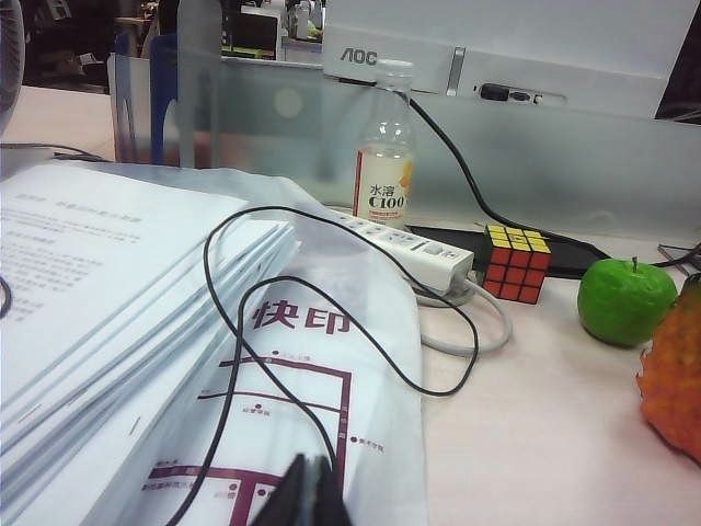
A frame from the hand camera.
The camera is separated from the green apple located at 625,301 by 0.43 m.
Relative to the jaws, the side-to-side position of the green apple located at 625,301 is 0.23 m right.
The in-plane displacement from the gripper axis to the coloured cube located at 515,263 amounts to 0.16 m right and 0.16 m down.
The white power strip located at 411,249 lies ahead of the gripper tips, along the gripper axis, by 0.37 m.
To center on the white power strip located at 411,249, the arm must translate right.
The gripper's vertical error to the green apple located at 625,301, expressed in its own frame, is 0.15 m down.
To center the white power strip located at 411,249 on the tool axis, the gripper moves 0.06 m right and 0.14 m down.
